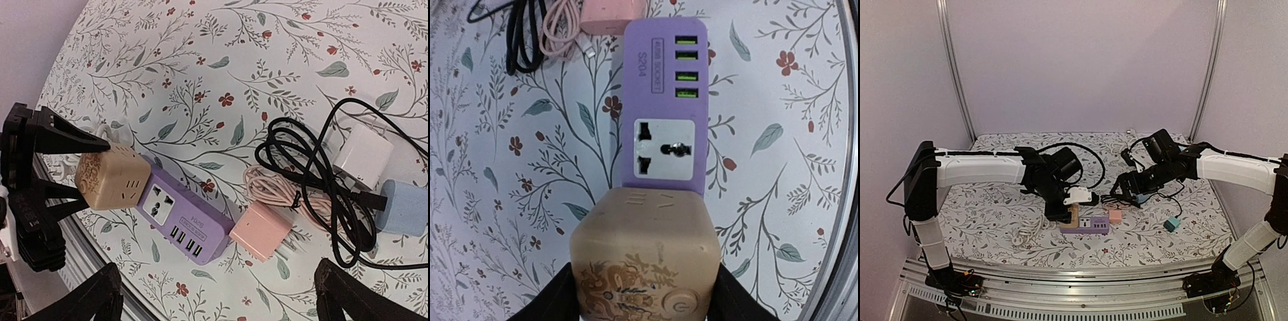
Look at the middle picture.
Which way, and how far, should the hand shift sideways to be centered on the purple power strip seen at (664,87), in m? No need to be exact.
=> Right 0.01 m
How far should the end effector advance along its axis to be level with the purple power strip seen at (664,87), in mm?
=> Approx. 65 mm
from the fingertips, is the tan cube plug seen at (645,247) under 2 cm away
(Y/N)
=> N
